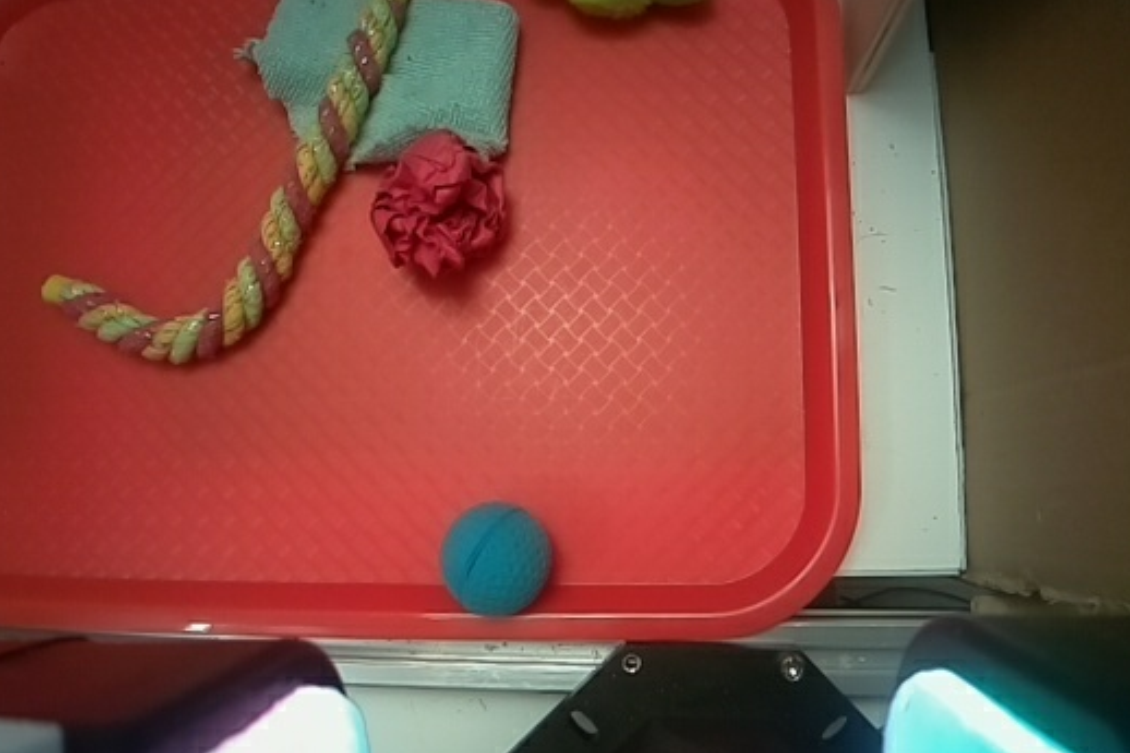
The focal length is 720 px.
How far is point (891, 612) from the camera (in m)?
0.289
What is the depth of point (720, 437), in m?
0.294
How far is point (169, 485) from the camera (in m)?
0.301
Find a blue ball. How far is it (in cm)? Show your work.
Location: (496, 557)
Opposite edges: (496, 503), (496, 616)
Size in pixels = 616 - 503 = 113 px
Physical size ≈ 4.2 cm
Depth = focal length · physical size / size in pixels = 720 · 4.2 / 113 = 26.8 cm
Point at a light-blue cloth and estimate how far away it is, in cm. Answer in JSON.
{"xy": [450, 66], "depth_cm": 30.0}
